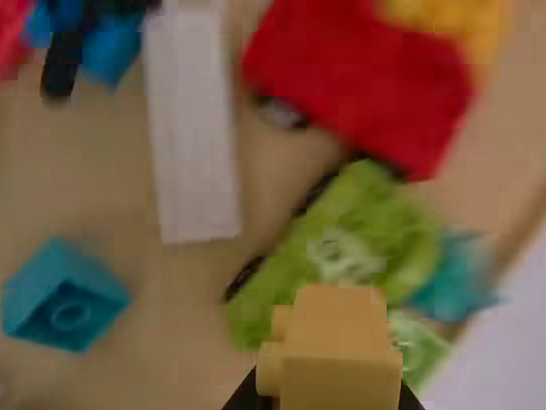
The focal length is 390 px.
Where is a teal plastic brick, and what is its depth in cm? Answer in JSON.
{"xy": [66, 296], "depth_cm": 15.5}
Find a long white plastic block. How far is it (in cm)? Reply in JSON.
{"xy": [191, 130], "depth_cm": 16.3}
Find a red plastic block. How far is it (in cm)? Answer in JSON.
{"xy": [363, 84], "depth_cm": 15.6}
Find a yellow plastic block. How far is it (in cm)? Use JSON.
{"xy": [338, 335], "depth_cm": 6.8}
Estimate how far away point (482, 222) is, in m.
0.193
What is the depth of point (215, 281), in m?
0.181
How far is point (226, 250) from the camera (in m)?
0.180
